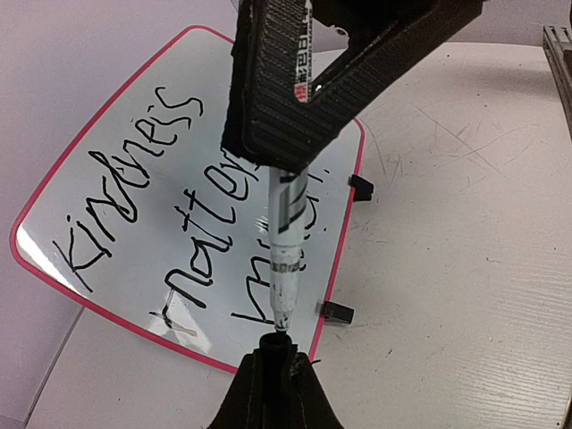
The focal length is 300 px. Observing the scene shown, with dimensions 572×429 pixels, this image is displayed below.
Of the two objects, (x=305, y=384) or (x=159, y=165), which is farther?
(x=159, y=165)

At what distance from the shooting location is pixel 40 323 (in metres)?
0.464

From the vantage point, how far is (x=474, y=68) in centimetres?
42.6

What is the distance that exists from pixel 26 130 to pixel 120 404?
1.600 ft

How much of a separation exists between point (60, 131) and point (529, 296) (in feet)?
2.415

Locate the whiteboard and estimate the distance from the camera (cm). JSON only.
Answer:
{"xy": [206, 72], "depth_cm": 31.8}

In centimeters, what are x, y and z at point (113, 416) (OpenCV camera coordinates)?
(-23.8, 29.8, 32.3)

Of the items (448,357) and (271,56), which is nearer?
(271,56)

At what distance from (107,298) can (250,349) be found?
12.1 centimetres

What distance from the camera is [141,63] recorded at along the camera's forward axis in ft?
1.861

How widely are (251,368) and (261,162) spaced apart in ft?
0.190

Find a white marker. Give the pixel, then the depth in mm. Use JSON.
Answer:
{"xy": [286, 259], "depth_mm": 81}

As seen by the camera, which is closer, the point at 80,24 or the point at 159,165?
the point at 159,165

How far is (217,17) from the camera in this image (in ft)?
2.282

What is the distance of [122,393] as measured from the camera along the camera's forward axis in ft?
1.120

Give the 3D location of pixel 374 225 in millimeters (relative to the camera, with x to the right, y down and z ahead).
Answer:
(112, 19, 341)

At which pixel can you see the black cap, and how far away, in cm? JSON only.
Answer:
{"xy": [275, 343], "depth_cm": 8.9}

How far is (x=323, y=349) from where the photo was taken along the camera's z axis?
28.0cm

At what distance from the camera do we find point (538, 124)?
0.999 ft

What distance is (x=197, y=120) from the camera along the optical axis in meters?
0.291
